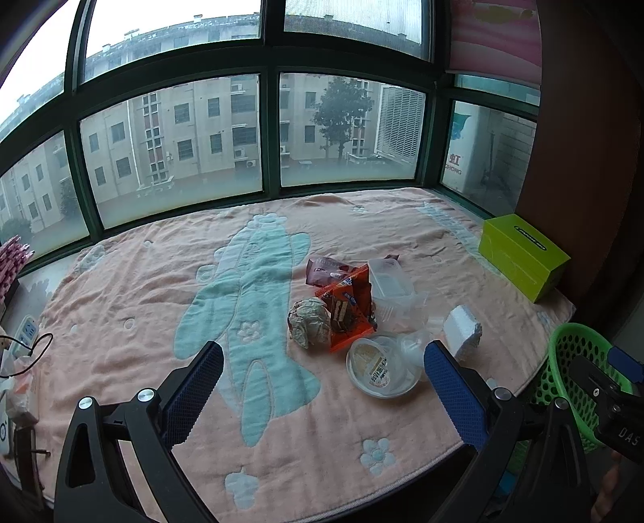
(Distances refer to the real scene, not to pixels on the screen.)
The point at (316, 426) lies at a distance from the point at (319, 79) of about 820 millimeters.
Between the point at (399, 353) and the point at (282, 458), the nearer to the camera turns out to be the point at (282, 458).
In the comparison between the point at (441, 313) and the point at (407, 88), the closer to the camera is the point at (441, 313).
